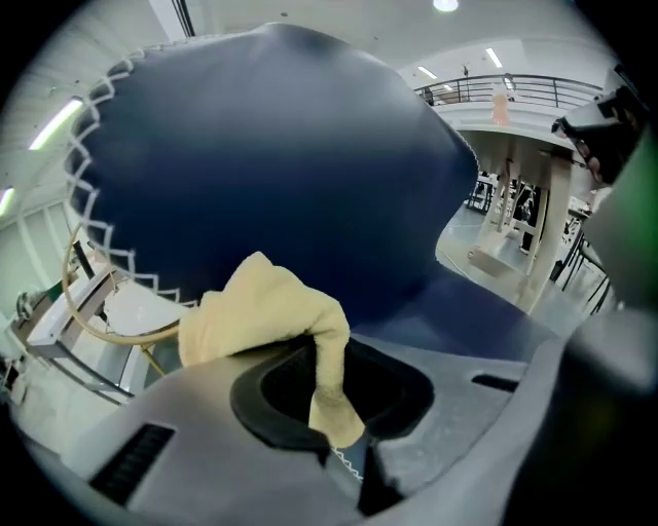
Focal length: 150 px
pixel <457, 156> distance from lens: 21 cm
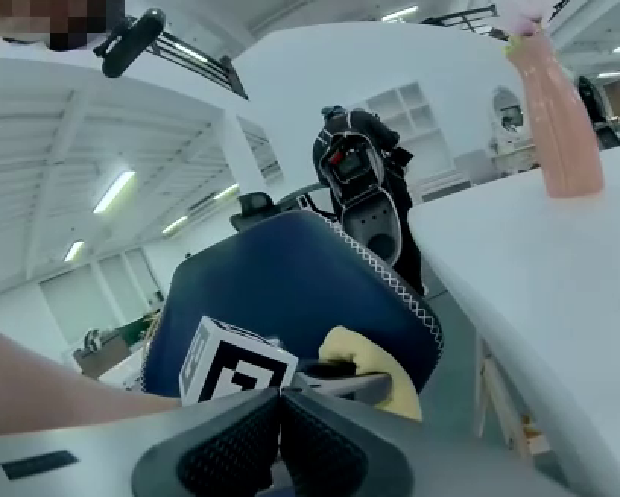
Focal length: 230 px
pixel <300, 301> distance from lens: 29 cm
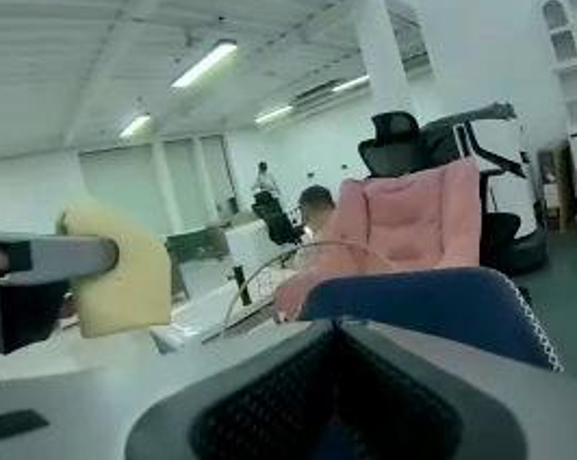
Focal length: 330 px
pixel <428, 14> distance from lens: 260 cm
